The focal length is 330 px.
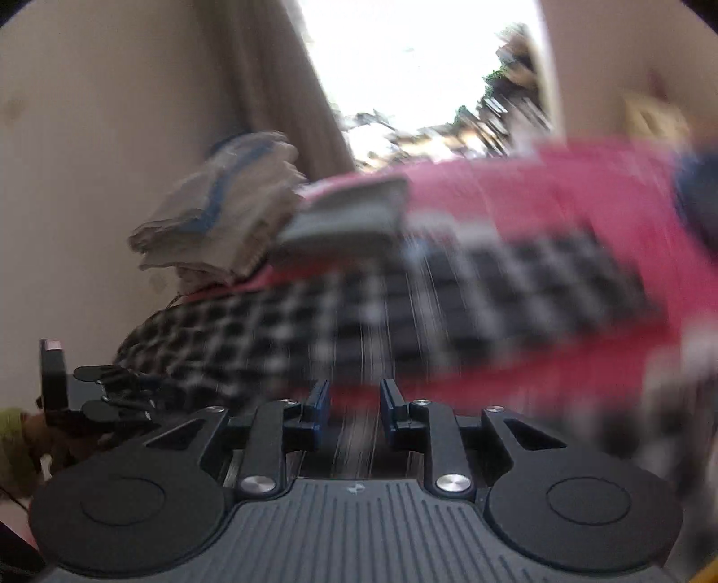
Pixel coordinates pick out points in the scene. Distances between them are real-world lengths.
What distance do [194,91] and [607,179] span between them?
1989mm

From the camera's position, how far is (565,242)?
41.0cm

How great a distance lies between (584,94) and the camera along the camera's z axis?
115.3 cm

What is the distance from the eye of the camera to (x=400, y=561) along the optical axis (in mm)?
40

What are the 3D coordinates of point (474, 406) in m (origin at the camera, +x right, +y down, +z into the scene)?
(0.108, 0.092, 0.299)

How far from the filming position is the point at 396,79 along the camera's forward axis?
206.8 cm

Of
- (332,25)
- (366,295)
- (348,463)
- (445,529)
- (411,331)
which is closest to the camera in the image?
(445,529)

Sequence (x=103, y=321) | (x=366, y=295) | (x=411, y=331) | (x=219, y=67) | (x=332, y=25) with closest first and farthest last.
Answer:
(x=411, y=331)
(x=366, y=295)
(x=103, y=321)
(x=219, y=67)
(x=332, y=25)

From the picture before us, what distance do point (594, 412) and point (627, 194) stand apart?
496mm

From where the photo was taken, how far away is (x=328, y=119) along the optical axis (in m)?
1.60

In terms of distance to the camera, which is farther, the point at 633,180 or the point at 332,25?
the point at 332,25

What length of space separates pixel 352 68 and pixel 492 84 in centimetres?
105.3

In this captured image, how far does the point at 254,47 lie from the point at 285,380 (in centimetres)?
183.9

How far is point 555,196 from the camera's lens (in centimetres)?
53.6

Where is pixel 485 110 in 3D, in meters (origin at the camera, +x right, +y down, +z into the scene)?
(0.854, -1.382, 1.895)

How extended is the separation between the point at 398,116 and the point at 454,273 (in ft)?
7.65

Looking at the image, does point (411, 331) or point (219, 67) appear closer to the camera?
point (411, 331)

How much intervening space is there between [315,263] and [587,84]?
1.70 meters

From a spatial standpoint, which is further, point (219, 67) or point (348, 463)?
point (219, 67)

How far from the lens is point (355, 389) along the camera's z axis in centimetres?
34.2

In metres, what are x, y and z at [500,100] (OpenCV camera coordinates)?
(0.912, -1.379, 1.748)

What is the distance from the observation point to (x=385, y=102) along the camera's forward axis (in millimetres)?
2205

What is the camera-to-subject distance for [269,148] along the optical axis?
1.967ft
